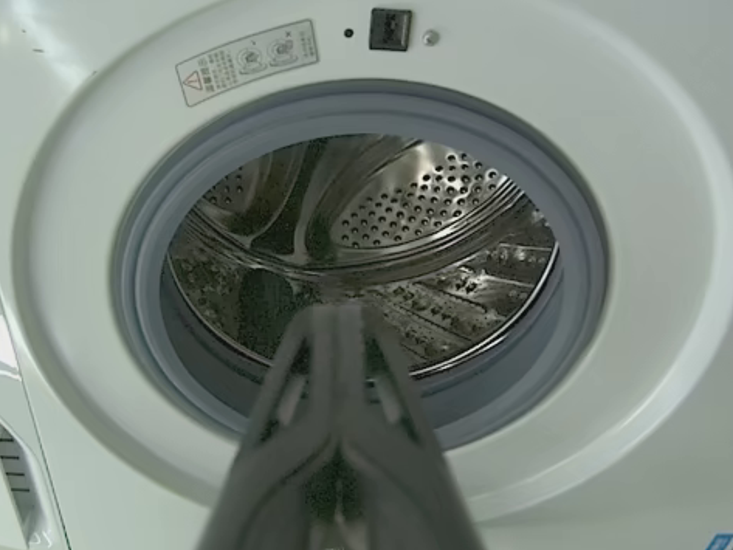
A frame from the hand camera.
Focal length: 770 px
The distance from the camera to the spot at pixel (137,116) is 44.5cm.
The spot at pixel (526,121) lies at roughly 46.3cm from the camera.
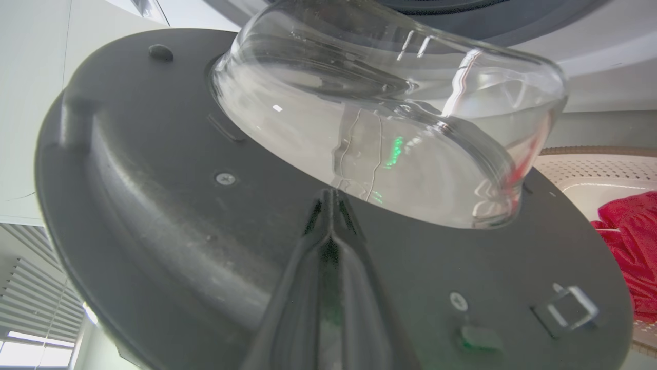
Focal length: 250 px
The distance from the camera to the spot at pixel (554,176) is 46.9cm.
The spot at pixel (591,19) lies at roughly 22.9cm from the camera.
